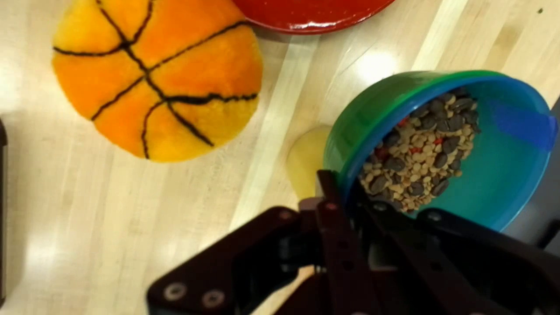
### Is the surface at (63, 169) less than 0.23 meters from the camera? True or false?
false

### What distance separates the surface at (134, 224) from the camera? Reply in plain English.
0.346 meters from the camera.

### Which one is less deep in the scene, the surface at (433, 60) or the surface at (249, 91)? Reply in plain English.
Should be the surface at (249, 91).

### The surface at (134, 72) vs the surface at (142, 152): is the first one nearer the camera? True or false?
true

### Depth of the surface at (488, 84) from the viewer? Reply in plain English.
Depth: 0.170 meters.

